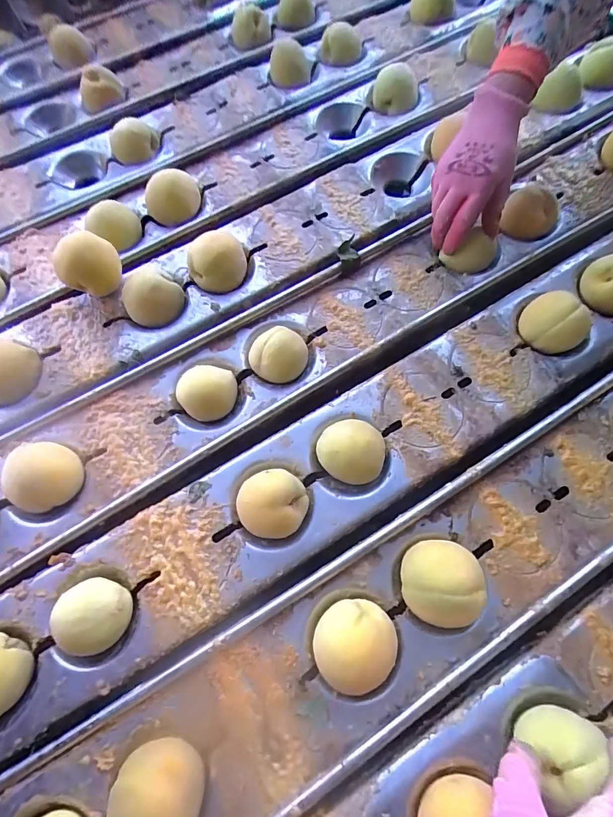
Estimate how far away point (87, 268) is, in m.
0.431
